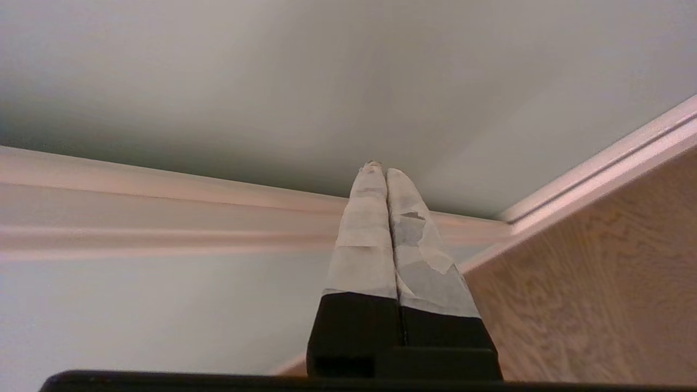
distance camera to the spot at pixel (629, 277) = 58.5 centimeters
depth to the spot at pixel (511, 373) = 65.9 centimeters
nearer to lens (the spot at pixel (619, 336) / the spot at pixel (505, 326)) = the spot at pixel (619, 336)
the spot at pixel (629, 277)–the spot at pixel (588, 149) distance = 24.3 centimeters
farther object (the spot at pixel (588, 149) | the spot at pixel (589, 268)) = the spot at pixel (589, 268)
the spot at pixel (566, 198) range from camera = 58.4 centimeters
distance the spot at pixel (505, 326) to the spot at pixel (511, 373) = 8.4 centimeters
